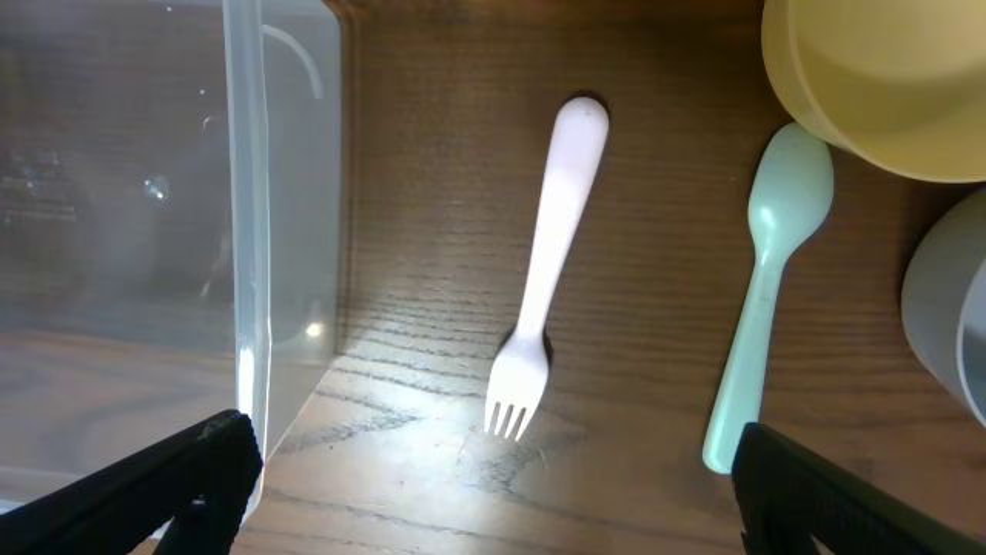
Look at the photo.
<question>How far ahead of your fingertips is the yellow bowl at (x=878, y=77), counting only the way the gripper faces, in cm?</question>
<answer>About 14.1 centimetres.</answer>
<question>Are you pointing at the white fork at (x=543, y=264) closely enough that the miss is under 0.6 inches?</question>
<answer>No.</answer>
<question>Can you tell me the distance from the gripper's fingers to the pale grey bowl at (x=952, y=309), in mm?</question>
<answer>About 185 millimetres.</answer>
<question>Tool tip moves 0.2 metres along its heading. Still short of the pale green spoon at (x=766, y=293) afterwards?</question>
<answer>No.</answer>
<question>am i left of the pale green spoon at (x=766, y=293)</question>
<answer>Yes.</answer>
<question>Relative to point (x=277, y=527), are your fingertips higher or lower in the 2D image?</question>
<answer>Higher.</answer>
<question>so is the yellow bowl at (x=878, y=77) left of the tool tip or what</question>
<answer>No.</answer>
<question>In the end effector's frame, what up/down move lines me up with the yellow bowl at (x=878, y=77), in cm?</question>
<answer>6.1 centimetres up.</answer>
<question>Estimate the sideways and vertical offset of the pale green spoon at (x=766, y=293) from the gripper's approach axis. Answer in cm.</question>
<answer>11.9 centimetres right / 2.5 centimetres down.</answer>
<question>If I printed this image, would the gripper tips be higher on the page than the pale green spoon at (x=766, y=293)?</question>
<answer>No.</answer>
